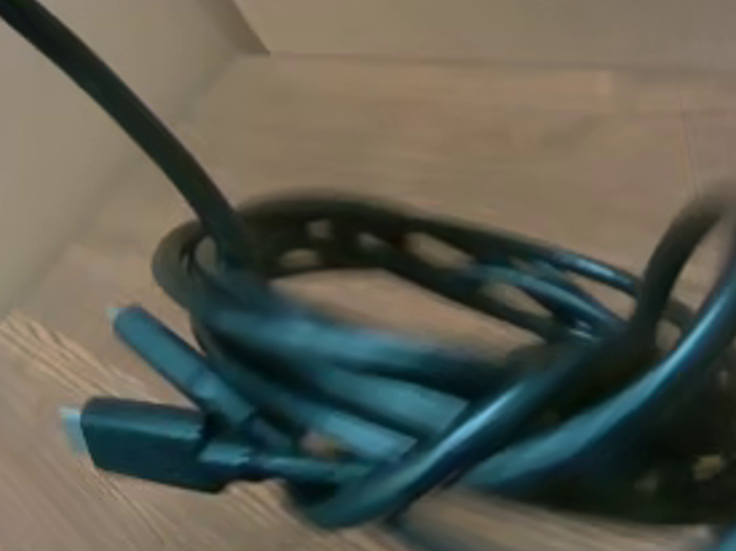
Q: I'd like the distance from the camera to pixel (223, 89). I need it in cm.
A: 96.8 cm
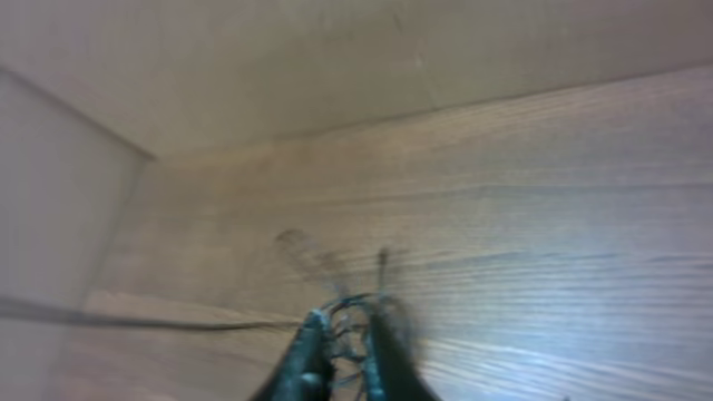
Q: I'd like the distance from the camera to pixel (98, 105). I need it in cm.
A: 83.3 cm
